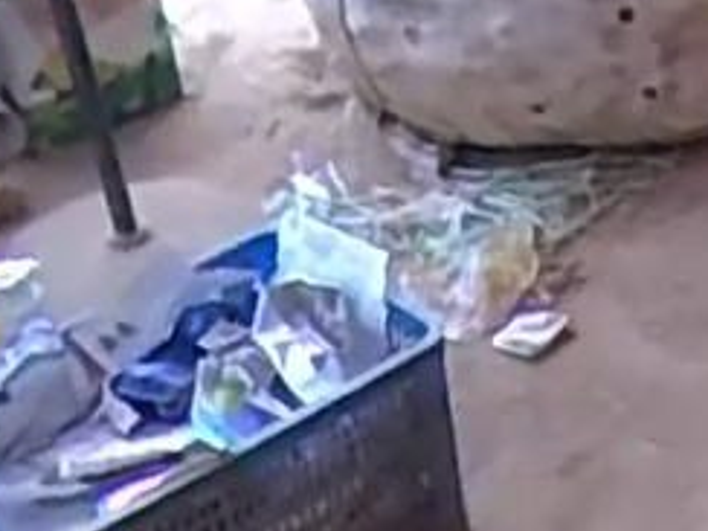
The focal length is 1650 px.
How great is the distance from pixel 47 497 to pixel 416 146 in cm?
109.2

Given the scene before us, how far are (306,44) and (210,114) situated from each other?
8.20 inches

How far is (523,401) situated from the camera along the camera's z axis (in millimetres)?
2076

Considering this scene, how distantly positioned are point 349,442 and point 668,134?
902 mm

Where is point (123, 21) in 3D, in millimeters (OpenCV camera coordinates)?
(-375, -398, 2779)

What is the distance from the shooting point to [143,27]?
280.5 centimetres

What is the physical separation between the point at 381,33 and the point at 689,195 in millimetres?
513

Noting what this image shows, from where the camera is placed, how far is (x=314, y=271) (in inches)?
72.07

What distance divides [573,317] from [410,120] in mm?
537

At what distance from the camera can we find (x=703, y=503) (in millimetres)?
1794

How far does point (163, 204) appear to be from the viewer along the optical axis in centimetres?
251.1

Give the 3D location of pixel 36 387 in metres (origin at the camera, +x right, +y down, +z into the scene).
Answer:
(-0.315, 0.122, 1.684)

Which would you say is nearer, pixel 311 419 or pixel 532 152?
pixel 311 419

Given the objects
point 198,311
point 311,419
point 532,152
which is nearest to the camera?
point 311,419

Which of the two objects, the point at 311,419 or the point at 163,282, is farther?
the point at 163,282

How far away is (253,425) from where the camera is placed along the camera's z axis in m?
1.674

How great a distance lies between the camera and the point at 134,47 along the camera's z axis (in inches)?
110.83

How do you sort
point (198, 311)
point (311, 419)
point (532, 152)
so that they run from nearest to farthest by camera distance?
1. point (311, 419)
2. point (198, 311)
3. point (532, 152)

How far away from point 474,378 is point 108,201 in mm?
597

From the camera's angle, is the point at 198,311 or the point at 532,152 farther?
the point at 532,152

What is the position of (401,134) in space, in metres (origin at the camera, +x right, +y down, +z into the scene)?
(0.075, -0.204, 2.600)

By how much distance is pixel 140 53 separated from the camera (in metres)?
2.810

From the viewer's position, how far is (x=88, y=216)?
7.744 feet
